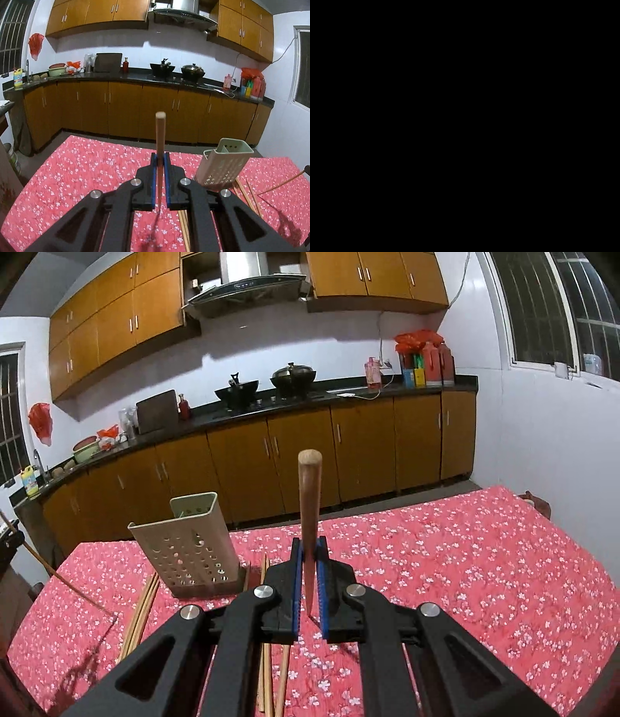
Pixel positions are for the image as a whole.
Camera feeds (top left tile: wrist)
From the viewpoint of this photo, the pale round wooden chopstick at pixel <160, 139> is 4.0 inches away.
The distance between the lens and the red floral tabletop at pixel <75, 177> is 11.8 inches.
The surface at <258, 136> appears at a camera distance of 63.1 inches.
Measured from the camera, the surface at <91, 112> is 56.8 inches away.
